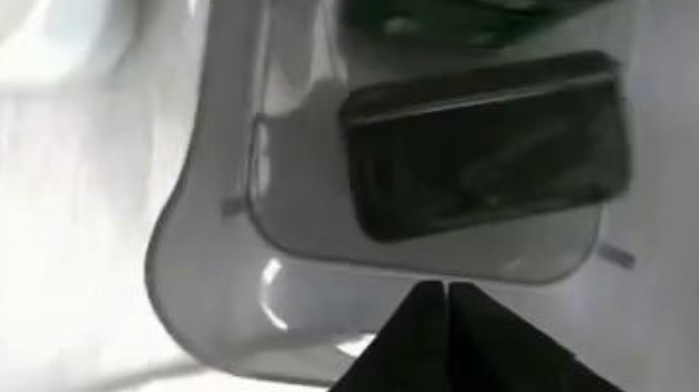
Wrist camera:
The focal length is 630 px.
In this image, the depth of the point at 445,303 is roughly 93 mm.
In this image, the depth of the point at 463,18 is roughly 156 mm.
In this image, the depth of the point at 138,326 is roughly 209 mm.
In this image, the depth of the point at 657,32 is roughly 209 mm.
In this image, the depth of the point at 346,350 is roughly 210 mm.
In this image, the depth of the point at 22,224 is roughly 205 mm.
